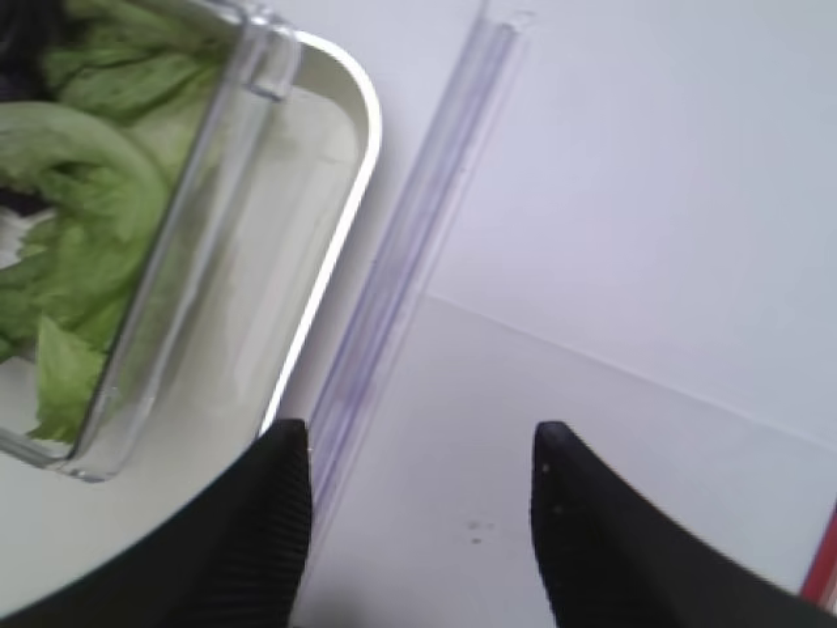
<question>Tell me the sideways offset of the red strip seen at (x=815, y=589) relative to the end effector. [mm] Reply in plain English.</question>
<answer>Relative to the jaws, the side-to-side position of the red strip seen at (x=815, y=589) is 127 millimetres to the right.</answer>
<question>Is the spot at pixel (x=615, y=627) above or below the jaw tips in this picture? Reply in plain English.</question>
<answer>In the picture, the spot at pixel (x=615, y=627) is below the jaw tips.</answer>
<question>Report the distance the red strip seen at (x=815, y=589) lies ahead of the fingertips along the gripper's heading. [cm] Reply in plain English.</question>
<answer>The axial distance from the jaws to the red strip seen at (x=815, y=589) is 5.8 centimetres.</answer>
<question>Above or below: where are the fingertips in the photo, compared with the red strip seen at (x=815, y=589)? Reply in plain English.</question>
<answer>In the photo, the fingertips are above the red strip seen at (x=815, y=589).</answer>
